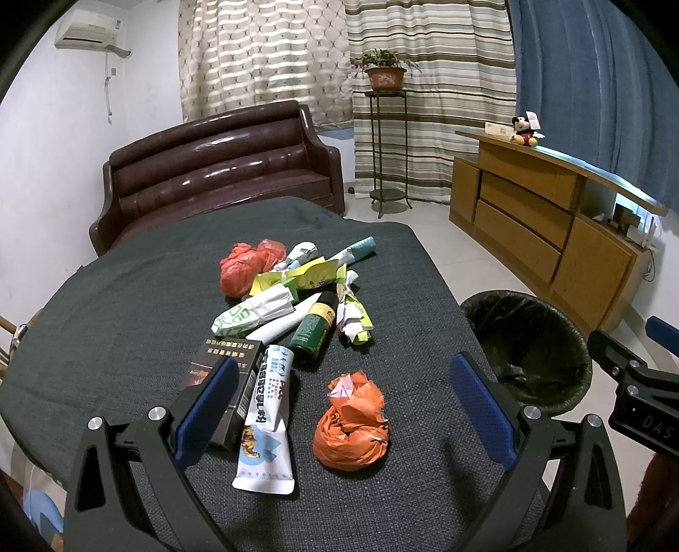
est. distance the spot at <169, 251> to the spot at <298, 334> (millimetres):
361
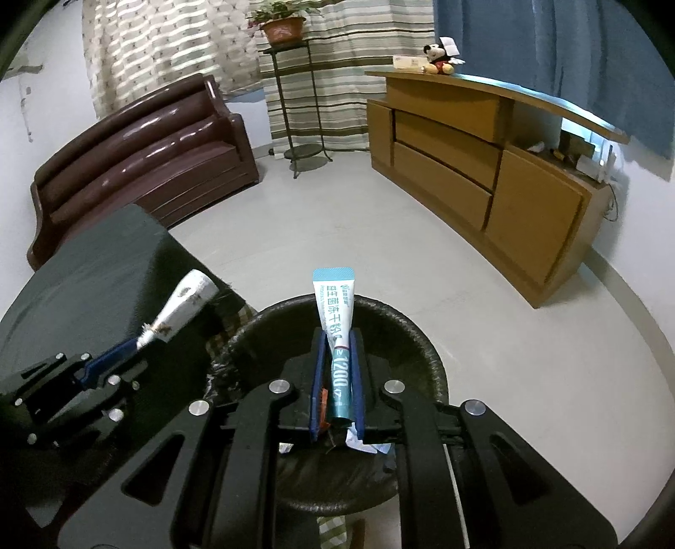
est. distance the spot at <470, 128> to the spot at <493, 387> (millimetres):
817
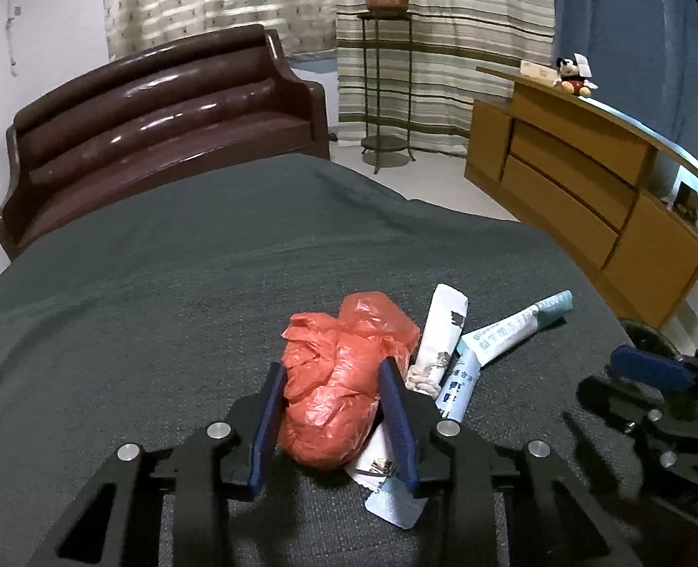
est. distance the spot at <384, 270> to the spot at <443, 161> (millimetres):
1889
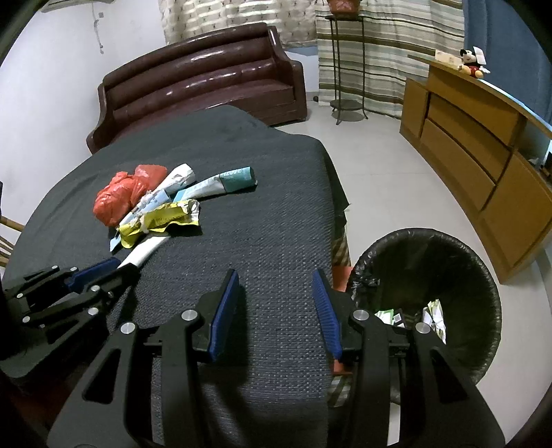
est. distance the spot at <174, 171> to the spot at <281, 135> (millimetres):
147
